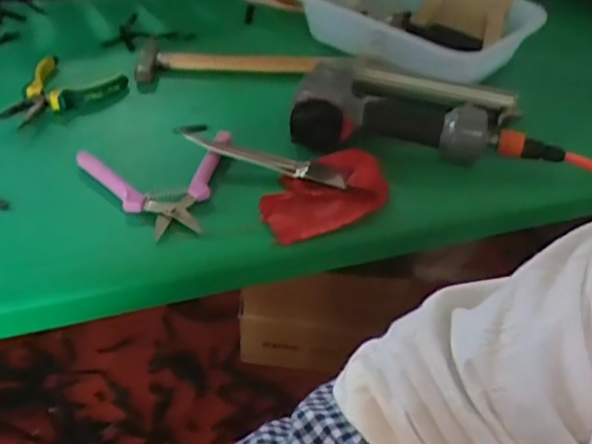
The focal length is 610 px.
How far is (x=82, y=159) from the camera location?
0.57m

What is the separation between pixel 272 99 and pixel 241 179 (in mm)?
100

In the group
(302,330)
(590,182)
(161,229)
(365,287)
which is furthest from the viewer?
(302,330)

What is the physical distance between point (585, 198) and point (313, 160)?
273 millimetres

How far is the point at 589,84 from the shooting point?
667mm

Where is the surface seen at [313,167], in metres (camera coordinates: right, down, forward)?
(0.017, -0.053, 0.589)

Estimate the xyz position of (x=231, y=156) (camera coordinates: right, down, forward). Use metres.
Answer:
(-0.062, -0.062, 0.585)

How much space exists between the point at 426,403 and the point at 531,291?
0.217 ft

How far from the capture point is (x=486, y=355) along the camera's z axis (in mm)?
248

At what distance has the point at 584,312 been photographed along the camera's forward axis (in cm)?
23.2

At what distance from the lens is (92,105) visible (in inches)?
25.75

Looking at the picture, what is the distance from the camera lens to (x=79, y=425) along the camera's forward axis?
88.4 cm

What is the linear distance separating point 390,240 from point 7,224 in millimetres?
338

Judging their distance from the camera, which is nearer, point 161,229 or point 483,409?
point 483,409

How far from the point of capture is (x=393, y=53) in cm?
70.5

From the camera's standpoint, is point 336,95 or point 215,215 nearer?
point 215,215

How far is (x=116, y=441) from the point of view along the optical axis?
86.9cm

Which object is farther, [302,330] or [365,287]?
[302,330]

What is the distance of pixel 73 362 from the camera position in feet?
3.12

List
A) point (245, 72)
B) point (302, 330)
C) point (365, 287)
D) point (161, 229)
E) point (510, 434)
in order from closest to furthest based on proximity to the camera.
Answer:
point (510, 434)
point (161, 229)
point (245, 72)
point (365, 287)
point (302, 330)

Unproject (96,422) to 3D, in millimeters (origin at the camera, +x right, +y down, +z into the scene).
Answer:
(-290, 291, 888)

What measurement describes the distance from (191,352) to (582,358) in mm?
806

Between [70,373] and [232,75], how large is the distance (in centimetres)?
55.2
